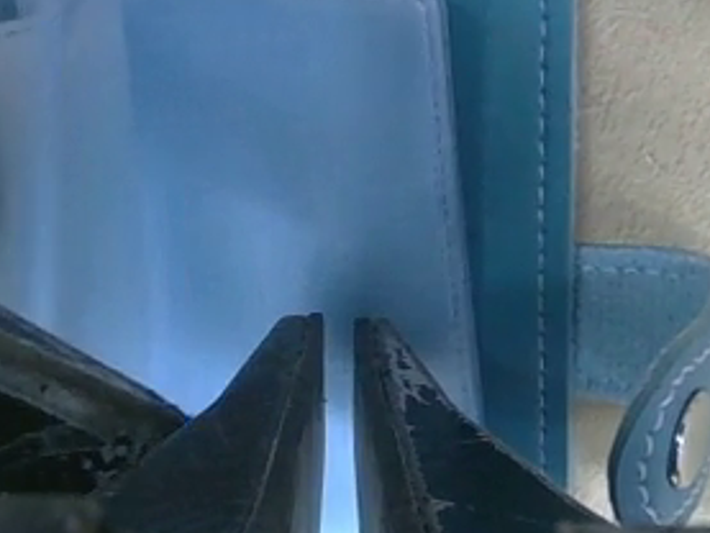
Comparing the point at 552,57 and the point at 329,518, the smaller distance from the camera belongs to the point at 552,57.
The distance from the camera to the point at 583,449 exceeds that to the point at 6,457 by 2.1 inches.
In the real scene, the point at 6,457 and the point at 144,34 are separated by 2.6 inches, point to point.
The point at 465,326 lies at roughly 5.7 inches from the camera.
The distance from the camera to the point at 126,224 comes out to 6.2 inches.
